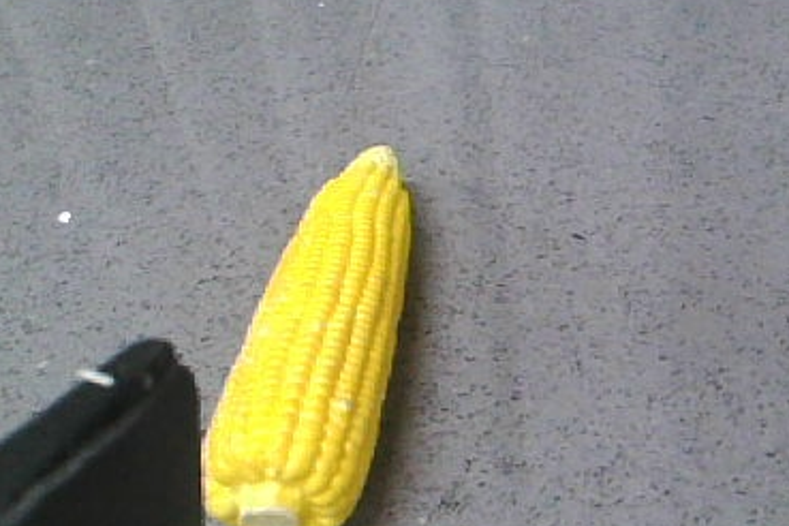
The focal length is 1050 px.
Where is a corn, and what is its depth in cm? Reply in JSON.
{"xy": [296, 422], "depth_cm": 31.1}
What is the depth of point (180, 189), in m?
0.490
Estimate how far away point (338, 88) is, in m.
0.558
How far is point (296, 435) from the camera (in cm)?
30.8
